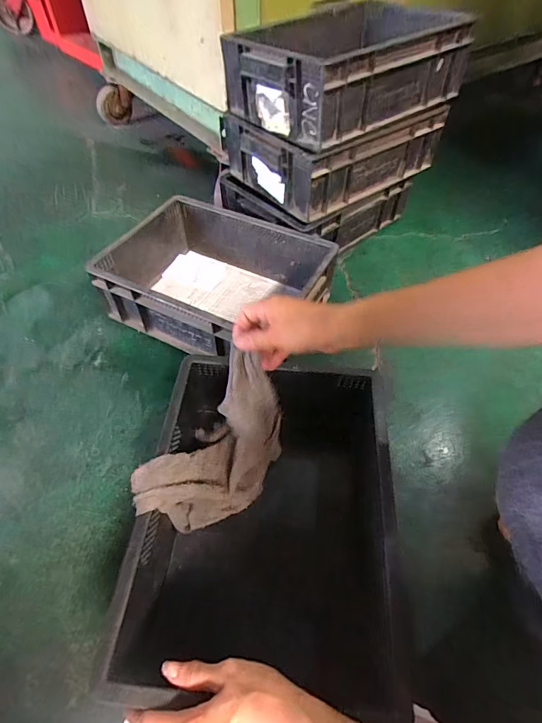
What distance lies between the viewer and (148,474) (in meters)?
0.40

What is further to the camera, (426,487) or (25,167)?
(25,167)

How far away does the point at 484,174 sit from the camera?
1.10m

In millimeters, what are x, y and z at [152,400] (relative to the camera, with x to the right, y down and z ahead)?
(-181, 60, 607)

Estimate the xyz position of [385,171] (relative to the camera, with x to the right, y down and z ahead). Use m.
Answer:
(0.210, -0.348, 0.730)

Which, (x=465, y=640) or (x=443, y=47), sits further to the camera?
(x=443, y=47)

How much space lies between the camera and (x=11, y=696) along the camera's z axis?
0.40m

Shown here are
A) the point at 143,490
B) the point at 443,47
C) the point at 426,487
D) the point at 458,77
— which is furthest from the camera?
the point at 458,77

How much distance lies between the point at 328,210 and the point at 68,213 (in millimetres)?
627

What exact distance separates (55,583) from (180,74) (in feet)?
2.92

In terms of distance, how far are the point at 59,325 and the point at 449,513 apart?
682 millimetres

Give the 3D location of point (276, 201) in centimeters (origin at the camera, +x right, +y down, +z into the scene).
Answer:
(1.0, -29.3, 72.7)

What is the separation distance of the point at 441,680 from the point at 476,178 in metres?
1.14

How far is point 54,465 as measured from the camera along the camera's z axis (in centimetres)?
54.3

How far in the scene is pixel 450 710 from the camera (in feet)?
1.31

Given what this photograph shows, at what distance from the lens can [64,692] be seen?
395mm

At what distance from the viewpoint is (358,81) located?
56.1cm

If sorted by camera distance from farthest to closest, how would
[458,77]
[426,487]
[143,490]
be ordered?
[458,77]
[426,487]
[143,490]

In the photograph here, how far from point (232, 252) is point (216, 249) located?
0.04 meters

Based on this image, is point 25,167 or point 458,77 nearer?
point 458,77

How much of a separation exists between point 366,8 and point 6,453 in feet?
3.20

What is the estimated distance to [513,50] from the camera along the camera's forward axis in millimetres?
1155

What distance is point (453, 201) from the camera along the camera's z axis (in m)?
1.07
